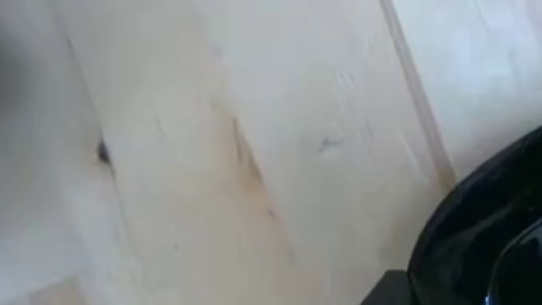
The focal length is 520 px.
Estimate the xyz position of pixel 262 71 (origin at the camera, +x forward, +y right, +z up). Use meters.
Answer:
(0.128, -0.001, 0.019)

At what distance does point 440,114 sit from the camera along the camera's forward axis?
0.396 ft

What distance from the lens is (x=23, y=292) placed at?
0.138 metres

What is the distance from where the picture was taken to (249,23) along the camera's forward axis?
0.129 metres

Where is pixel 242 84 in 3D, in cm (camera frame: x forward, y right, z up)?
(12.9, -0.6, 1.6)

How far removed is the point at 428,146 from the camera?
12.1cm

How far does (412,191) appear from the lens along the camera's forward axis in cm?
12.2

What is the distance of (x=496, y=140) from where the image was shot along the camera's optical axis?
0.118m

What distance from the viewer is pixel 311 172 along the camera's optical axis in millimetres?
126

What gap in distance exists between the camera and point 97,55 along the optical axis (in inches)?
5.32

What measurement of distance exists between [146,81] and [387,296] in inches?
3.08

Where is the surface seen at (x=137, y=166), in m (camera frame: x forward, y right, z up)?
(0.133, -0.031, -0.004)

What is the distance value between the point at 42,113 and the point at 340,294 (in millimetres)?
84

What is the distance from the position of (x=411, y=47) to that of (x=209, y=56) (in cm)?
4.8

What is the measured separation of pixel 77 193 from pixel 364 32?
79 millimetres

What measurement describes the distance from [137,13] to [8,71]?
1.34 inches

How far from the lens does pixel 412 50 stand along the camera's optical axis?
4.80 inches

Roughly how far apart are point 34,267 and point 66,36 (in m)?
0.057
